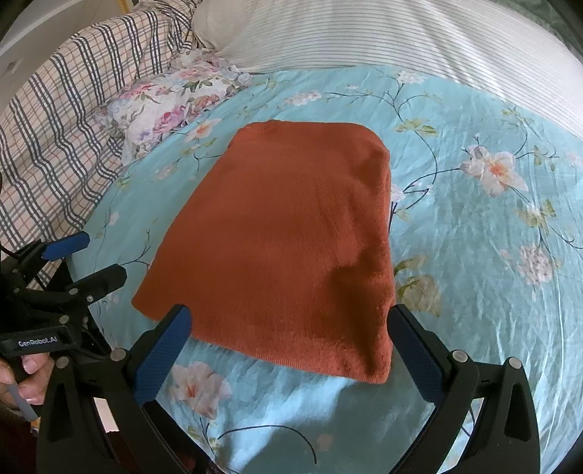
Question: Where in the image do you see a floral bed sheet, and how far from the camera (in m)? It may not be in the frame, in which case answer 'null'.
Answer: x=481, y=235, 0.17 m

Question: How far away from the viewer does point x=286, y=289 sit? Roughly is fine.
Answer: Approximately 0.16 m.

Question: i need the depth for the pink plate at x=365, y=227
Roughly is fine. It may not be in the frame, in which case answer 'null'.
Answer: null

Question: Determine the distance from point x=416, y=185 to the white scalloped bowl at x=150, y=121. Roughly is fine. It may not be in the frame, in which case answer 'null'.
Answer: null

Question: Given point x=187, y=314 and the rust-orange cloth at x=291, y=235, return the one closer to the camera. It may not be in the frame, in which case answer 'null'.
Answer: Closer: point x=187, y=314

